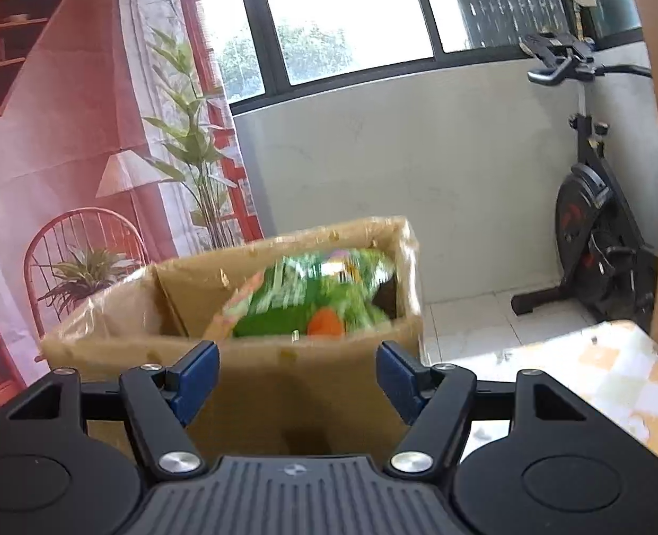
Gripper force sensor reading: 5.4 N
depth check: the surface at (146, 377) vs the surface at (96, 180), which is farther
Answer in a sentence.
The surface at (96, 180) is further.
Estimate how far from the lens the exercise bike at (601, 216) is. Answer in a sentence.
The exercise bike at (601, 216) sits about 111.4cm away.
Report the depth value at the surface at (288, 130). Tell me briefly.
Maybe 167.7cm.
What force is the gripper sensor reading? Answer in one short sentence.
The gripper force sensor reads 5.4 N.
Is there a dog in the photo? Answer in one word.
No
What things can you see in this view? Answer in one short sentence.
I can see an open cardboard box with a green packet inside, an exercise bike, windows, a printed curtain or backdrop, a patterned cloth and the black and blue gripper.
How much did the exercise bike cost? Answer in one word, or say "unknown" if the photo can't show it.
Unknown
